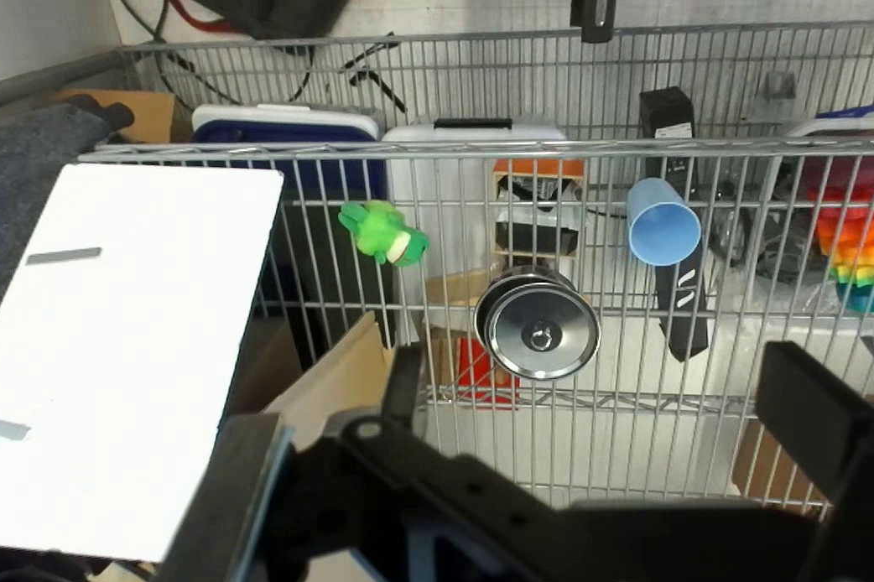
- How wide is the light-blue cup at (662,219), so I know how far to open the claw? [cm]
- Looks like 5.0cm.
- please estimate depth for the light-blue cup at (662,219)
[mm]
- About 446mm from the camera.
